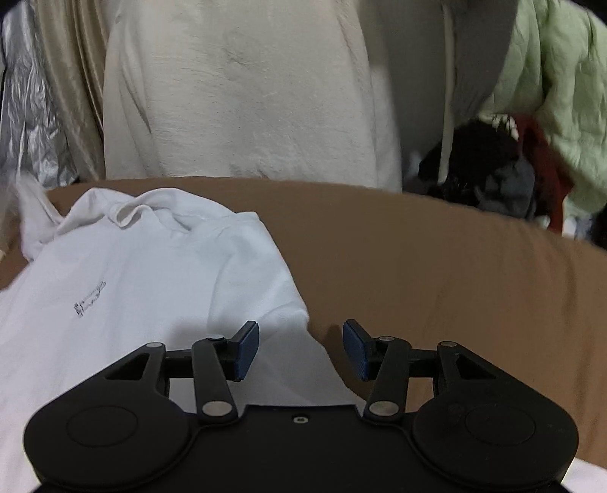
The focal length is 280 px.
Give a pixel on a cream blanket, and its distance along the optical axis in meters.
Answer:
[247,94], 0.451 meters

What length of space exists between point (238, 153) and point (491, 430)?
0.56 m

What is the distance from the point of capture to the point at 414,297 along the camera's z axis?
0.21 metres

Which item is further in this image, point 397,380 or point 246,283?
point 246,283

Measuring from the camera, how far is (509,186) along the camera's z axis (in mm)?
469

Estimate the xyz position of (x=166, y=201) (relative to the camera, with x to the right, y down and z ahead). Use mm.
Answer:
(-149, -73, 292)

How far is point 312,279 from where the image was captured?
0.23 meters

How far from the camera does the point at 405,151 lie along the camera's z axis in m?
0.62

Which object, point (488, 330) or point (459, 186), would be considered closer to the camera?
point (488, 330)

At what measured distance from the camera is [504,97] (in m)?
0.40

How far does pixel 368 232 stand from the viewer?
26.8cm

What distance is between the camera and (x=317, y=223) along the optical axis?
0.29 meters

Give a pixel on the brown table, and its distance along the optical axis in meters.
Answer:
(436, 265), 0.226 meters

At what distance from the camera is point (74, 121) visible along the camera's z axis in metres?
0.70

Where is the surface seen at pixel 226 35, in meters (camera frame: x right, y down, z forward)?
(-0.135, -0.427, 0.390)

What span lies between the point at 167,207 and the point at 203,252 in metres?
0.09

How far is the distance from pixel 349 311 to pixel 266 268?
7.2 cm

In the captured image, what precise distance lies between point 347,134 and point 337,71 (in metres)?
0.11

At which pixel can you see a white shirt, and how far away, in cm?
(144, 273), 23.8 cm

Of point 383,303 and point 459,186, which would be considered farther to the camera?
point 459,186
